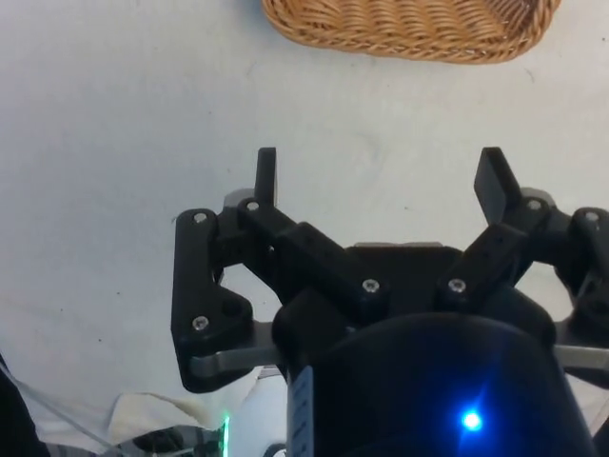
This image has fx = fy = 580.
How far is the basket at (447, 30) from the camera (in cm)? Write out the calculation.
True size ~ 17.7 cm
Edges: (279, 31), (544, 31)
Apparent size = 544 - 279 = 265 px
Depth = focal length * true size / apparent size = 580 * 17.7 / 265 = 38.7 cm
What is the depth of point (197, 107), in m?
0.490
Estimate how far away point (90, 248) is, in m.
0.591
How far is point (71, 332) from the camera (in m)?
0.676
